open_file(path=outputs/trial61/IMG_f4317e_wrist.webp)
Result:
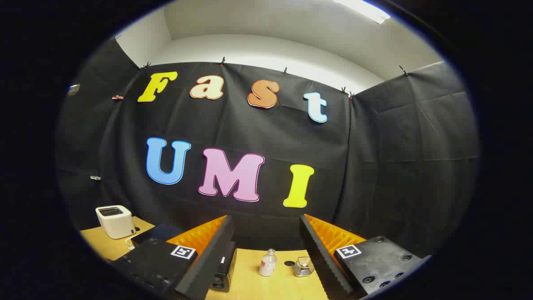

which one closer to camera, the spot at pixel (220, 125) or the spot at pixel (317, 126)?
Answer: The spot at pixel (220, 125)
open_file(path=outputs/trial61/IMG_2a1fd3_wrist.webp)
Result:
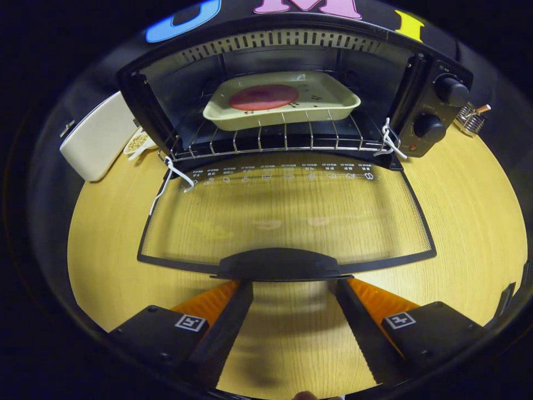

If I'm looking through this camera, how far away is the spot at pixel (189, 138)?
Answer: About 19.5 centimetres
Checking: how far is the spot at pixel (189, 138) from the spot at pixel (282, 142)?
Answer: About 11.3 centimetres
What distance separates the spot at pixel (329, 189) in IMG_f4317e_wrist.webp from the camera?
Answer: About 81.8 centimetres
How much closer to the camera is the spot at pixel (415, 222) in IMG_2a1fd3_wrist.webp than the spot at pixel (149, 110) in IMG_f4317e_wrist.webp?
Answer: 49.9 centimetres
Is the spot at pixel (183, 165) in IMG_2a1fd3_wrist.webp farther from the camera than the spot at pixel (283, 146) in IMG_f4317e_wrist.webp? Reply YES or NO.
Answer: NO
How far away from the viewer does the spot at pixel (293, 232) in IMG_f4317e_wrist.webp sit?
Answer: About 73.6 centimetres
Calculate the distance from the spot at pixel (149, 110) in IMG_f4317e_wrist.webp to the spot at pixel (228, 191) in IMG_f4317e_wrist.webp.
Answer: About 73.7 centimetres
